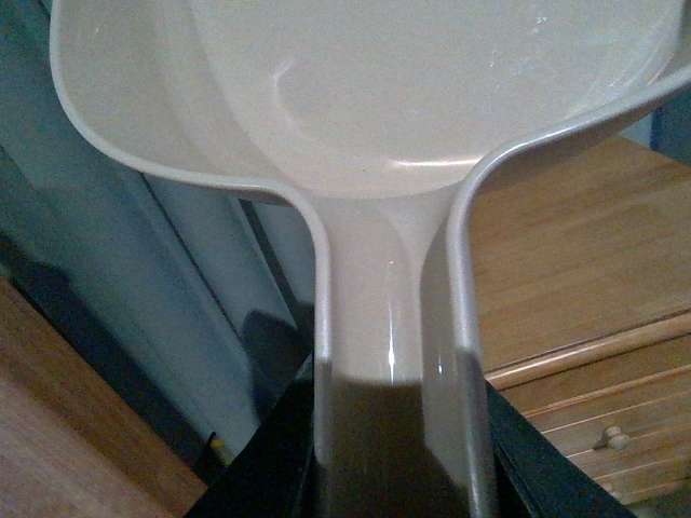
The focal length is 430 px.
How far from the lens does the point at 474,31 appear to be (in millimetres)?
161

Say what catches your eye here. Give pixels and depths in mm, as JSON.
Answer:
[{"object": "wooden cabinet", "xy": [572, 249], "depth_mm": 524}, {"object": "pale pink dustpan", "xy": [379, 97], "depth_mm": 171}]

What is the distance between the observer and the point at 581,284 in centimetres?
47.2

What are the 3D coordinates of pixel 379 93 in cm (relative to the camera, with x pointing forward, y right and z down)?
(17.1, 1.4, -6.8)

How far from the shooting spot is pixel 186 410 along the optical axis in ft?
2.995

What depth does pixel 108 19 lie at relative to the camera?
0.168 m

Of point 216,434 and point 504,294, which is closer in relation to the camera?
point 504,294

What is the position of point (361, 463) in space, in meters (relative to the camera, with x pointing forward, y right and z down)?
(0.076, 0.003, 0.035)

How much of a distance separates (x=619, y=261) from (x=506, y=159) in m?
0.494

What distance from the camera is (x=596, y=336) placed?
1.360 ft

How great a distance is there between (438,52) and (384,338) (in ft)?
0.420

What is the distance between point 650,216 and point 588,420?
10.31 inches

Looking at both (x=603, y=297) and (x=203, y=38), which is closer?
(x=203, y=38)

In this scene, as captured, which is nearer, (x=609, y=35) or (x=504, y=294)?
(x=609, y=35)

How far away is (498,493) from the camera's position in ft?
0.219

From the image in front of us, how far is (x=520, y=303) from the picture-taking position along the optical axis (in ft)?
1.572

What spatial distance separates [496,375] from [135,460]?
345mm

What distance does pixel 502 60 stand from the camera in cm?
15.9
